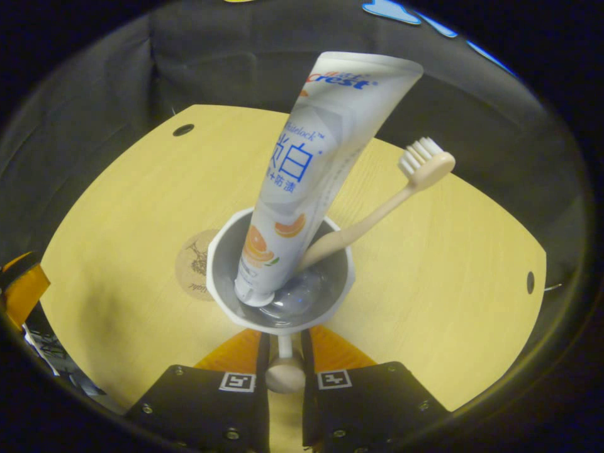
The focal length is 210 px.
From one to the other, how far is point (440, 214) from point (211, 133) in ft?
1.496

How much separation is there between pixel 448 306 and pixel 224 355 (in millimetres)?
229

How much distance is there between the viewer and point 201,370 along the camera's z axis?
0.059 meters

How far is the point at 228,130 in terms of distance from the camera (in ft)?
1.240

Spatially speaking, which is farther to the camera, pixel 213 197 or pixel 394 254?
pixel 213 197

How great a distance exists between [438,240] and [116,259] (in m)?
0.442

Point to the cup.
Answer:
[279, 284]

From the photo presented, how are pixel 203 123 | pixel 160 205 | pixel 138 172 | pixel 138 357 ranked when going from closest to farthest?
pixel 138 357 → pixel 160 205 → pixel 138 172 → pixel 203 123

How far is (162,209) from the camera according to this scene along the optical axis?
257mm

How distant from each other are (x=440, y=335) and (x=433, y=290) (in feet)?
0.193

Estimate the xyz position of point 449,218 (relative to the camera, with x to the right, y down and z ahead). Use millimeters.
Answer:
(214, -19, 245)

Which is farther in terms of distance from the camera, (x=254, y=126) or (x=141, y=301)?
(x=254, y=126)

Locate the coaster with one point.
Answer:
(192, 265)

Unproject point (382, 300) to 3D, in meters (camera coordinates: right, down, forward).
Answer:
(0.084, 0.082, 0.187)

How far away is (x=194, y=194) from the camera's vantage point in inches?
10.69

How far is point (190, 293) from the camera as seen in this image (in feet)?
0.600

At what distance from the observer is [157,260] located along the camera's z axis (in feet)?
0.679

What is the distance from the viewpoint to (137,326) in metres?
0.156

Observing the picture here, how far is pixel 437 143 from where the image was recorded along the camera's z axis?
30.1 cm
